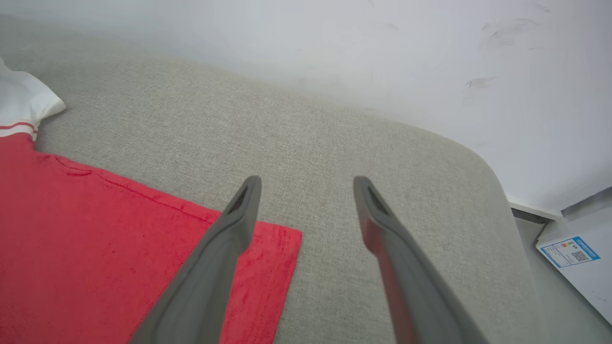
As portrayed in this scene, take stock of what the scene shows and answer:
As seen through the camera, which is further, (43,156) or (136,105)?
(136,105)

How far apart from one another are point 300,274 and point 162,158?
0.578ft

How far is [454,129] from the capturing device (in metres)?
0.543

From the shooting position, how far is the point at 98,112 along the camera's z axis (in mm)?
257

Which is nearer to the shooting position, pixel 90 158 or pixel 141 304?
pixel 141 304

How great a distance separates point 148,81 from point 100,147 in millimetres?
125

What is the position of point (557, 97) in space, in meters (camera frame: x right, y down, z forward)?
(0.504, -0.142, 0.436)

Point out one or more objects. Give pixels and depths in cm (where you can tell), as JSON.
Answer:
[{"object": "blue label", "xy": [573, 252]}, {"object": "white wall", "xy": [382, 58], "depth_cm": 46.0}]

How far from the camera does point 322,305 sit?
7.33 inches

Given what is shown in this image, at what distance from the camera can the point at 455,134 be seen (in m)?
0.551

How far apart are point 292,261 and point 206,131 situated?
174mm

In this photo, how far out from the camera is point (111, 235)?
183 mm

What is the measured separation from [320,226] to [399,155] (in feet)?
0.525

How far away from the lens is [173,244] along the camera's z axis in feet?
0.615

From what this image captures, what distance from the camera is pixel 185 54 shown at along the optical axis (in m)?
0.540

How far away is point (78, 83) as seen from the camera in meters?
0.282

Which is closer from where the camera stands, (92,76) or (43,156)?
(43,156)

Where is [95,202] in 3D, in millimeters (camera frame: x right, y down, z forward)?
(-179, 29, 196)
